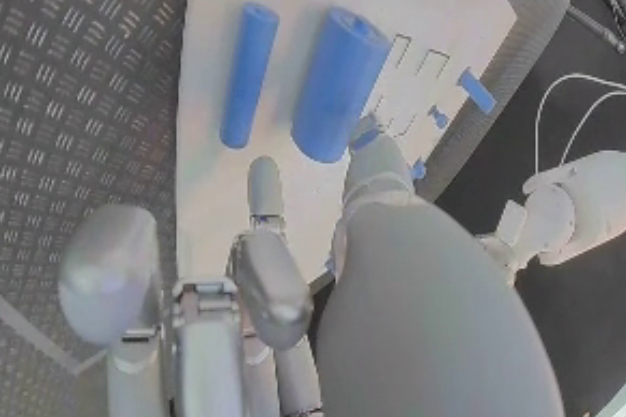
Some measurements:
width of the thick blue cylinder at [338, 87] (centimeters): 3.3
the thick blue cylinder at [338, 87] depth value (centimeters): 12.9
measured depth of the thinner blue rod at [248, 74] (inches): 4.0
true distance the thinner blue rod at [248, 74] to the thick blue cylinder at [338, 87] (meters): 0.045
